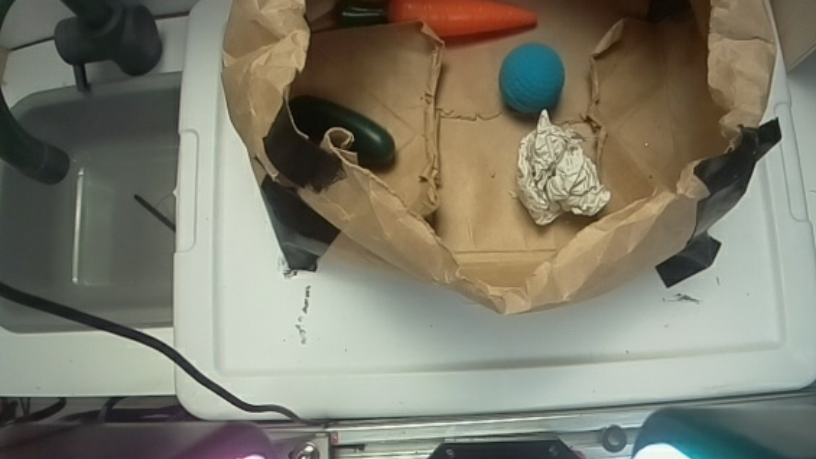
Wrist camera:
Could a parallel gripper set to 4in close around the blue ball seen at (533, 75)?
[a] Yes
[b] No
a
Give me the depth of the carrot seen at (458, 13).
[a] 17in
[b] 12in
b
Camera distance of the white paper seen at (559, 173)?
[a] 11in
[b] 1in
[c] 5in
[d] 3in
a
